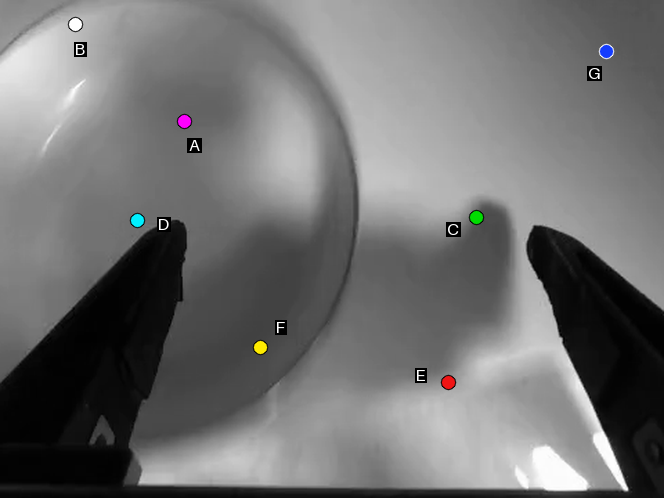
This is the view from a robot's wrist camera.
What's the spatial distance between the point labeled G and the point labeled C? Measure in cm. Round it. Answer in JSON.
{"estimate_cm": 6}
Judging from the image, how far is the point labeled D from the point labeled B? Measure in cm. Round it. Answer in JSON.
{"estimate_cm": 7}
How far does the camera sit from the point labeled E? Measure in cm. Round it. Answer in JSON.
{"estimate_cm": 14}
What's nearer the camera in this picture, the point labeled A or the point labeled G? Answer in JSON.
{"estimate": "point labeled G"}
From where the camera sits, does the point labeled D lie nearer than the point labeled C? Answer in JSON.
{"estimate": false}
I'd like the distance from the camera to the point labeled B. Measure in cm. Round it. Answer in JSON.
{"estimate_cm": 15}
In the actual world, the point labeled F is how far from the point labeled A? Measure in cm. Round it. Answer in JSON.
{"estimate_cm": 8}
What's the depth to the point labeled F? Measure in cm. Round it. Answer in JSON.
{"estimate_cm": 15}
